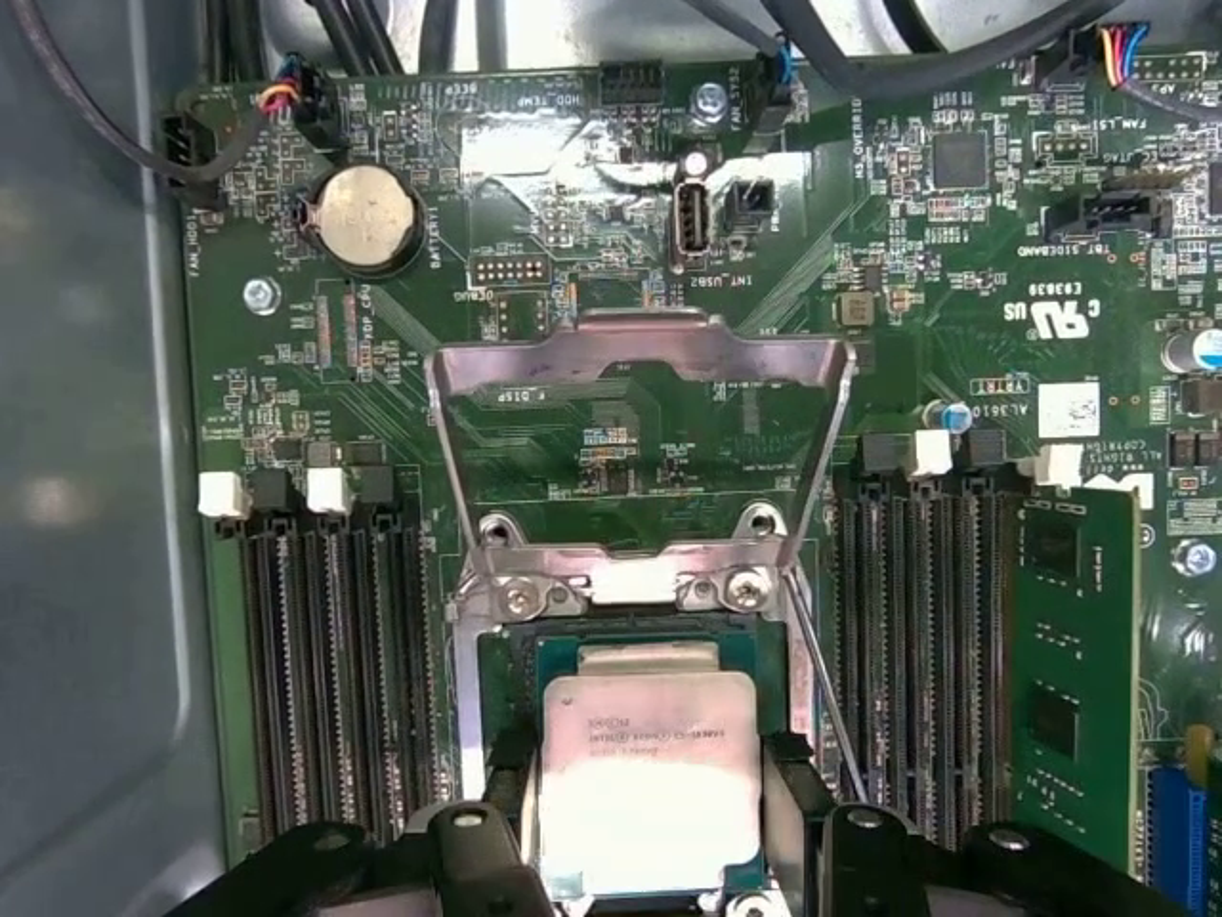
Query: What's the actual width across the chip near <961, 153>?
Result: I'd say 1.1 cm.
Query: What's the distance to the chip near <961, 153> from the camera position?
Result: It's 15.6 cm away.
